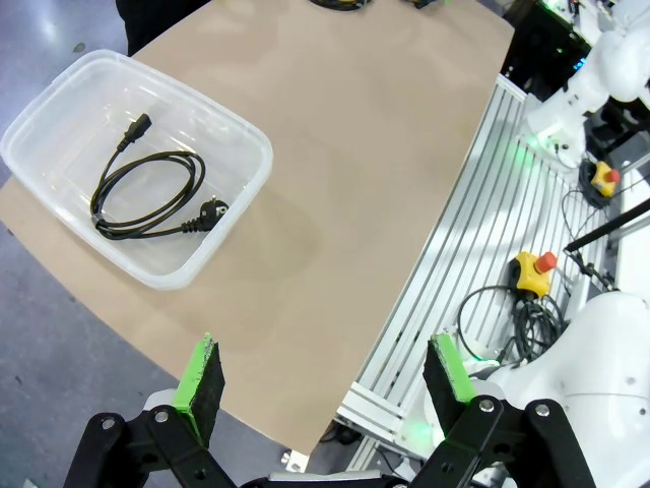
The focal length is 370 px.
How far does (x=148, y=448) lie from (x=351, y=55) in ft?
2.313

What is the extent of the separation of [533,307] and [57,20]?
9.160ft

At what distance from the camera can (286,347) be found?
0.447m

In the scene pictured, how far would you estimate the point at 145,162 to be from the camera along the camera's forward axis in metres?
0.445

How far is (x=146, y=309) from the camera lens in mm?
419

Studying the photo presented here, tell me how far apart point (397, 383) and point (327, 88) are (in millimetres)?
529

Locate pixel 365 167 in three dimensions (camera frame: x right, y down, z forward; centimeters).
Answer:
(6.5, -13.0, 55.7)

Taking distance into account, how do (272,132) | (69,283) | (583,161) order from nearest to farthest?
(69,283), (272,132), (583,161)

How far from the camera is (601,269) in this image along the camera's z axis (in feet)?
2.723

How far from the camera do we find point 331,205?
0.523 metres

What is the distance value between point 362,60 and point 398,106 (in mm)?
123

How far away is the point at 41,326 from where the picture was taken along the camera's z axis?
1114 mm

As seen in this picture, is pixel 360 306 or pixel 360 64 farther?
pixel 360 64

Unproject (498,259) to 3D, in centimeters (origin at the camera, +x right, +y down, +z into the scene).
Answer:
(38.3, 1.8, 74.4)

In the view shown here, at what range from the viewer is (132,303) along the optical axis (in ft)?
1.367

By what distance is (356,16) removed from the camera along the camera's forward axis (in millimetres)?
685

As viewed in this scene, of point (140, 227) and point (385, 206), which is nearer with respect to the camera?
point (140, 227)
